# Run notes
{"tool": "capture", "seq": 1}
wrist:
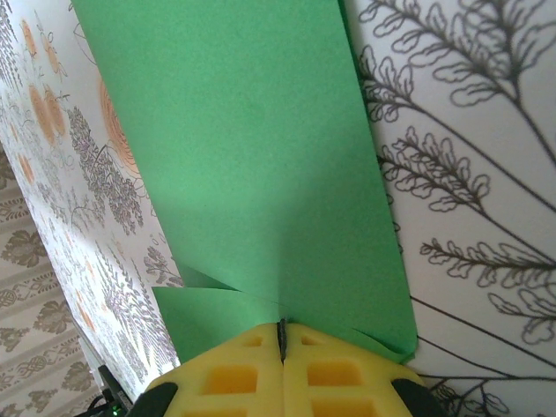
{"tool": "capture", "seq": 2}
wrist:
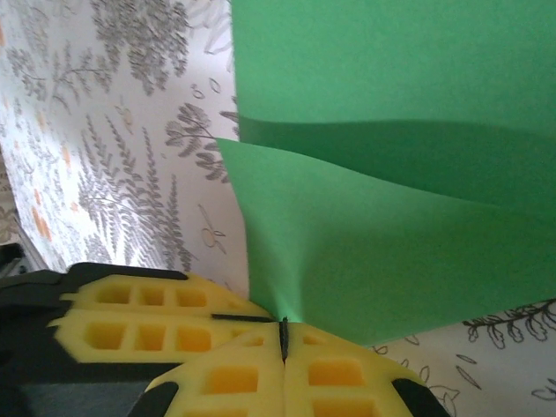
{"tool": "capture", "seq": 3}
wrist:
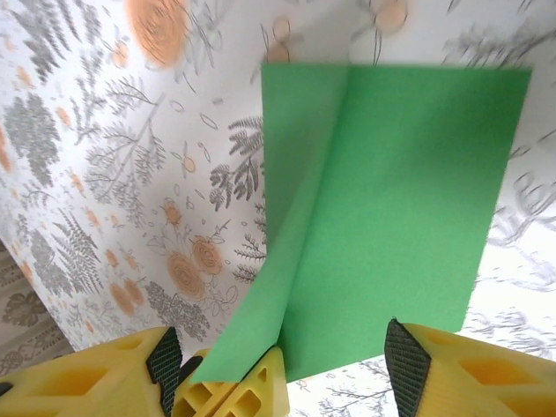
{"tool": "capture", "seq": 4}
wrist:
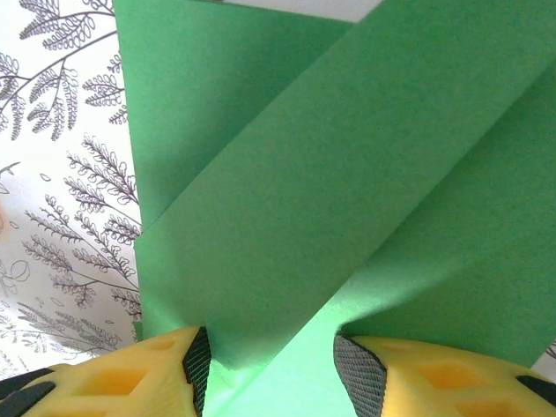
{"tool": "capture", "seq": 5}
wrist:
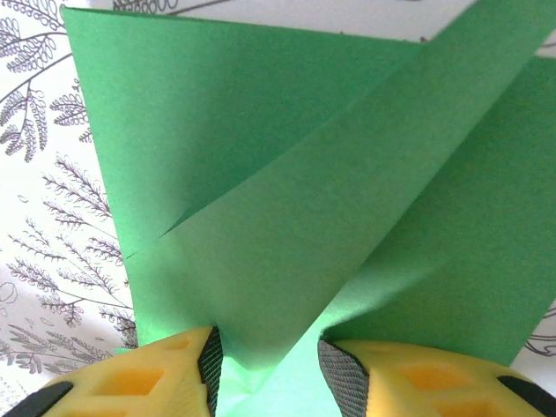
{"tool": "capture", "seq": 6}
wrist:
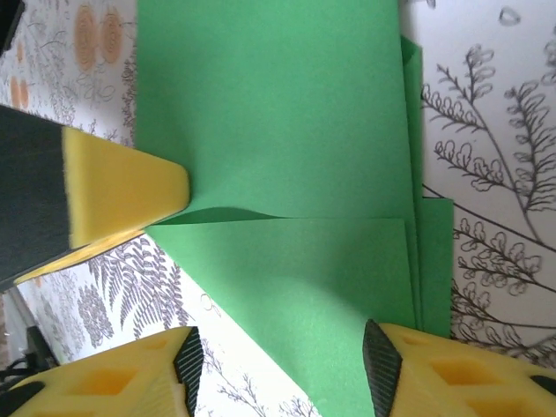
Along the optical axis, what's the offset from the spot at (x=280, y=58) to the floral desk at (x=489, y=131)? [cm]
-3.2 centimetres.

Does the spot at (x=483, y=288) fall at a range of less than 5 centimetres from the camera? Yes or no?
No.

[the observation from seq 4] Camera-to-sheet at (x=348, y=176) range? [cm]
6.2 centimetres.

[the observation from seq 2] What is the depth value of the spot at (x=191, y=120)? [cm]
12.5 centimetres.

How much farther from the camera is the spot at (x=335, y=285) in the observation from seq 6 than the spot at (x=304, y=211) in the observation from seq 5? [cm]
3.6 centimetres.

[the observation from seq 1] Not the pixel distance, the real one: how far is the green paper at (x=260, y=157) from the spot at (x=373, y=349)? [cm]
4.7 centimetres.

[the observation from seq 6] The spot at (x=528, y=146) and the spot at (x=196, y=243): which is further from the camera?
The spot at (x=196, y=243).

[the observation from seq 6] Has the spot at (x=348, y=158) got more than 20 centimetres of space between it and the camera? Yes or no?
No.

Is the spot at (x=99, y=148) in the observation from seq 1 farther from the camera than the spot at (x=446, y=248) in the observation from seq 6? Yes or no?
Yes.

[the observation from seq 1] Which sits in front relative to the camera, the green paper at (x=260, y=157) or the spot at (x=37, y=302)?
The green paper at (x=260, y=157).

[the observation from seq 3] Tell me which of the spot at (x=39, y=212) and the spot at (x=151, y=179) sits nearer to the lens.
The spot at (x=151, y=179).

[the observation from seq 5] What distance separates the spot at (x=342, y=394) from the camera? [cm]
7.8 centimetres.

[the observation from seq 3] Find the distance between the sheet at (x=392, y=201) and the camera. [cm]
13.6 centimetres.

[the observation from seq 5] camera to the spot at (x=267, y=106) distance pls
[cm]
6.2 centimetres.

